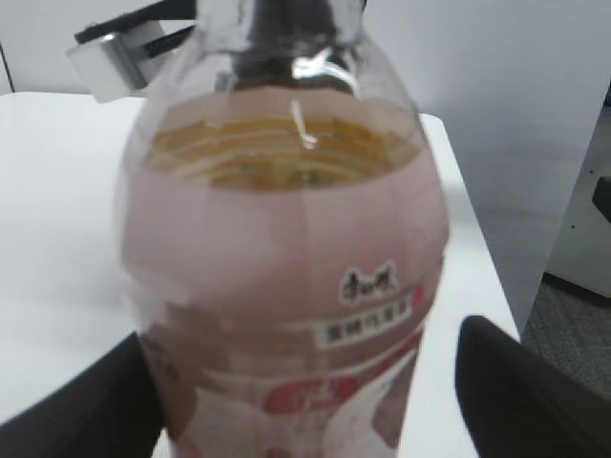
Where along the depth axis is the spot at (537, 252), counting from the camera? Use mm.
589
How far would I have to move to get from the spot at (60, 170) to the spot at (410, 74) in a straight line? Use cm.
34.8
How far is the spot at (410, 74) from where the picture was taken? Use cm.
49.8
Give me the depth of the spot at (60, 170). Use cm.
38.5
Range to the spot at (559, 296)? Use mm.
1001
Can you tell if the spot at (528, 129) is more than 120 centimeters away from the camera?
no
